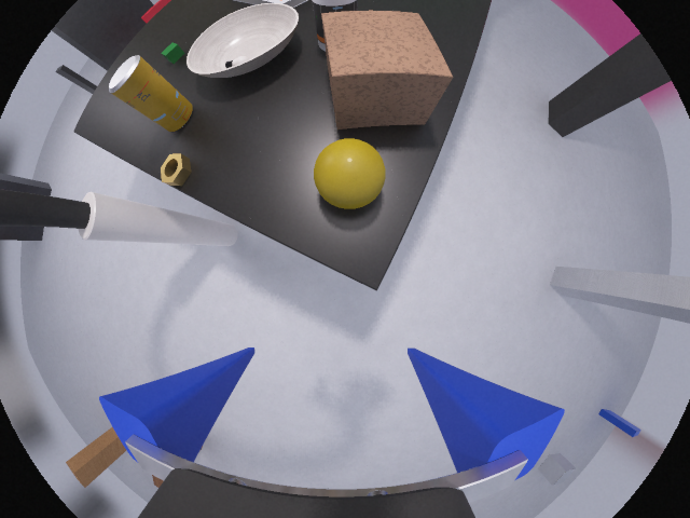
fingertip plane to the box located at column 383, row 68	18 mm
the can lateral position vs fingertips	Left: 217 mm
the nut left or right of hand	Left
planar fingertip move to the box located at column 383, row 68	Right: 41 mm, up: 215 mm
